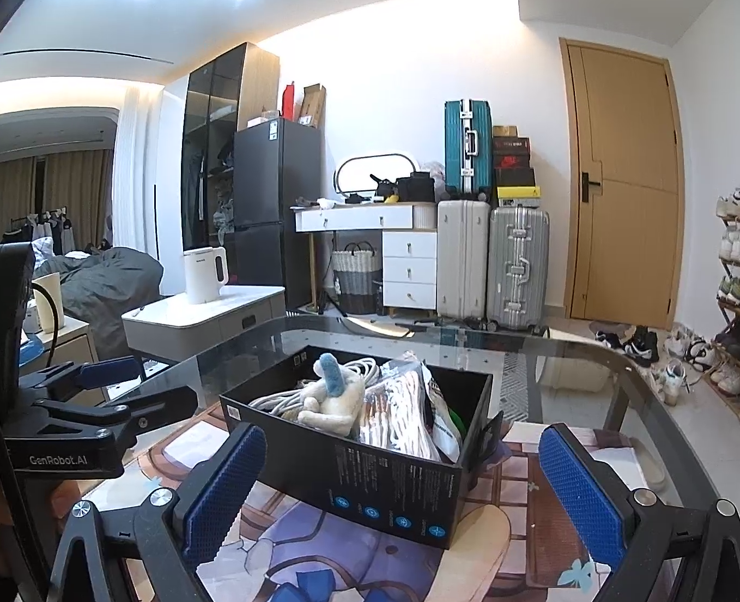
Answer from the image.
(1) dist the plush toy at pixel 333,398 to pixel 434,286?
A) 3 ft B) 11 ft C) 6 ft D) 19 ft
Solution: C
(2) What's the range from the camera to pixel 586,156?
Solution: 6 ft.
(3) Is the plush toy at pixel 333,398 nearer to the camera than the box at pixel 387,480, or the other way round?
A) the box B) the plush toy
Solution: A
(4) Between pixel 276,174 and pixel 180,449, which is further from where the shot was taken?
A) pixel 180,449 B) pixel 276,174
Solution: B
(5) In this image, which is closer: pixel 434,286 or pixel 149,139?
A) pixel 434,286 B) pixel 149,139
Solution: A
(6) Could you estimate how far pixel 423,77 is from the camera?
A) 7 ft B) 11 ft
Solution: A
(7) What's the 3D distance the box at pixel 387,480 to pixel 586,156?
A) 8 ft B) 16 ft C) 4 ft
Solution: A
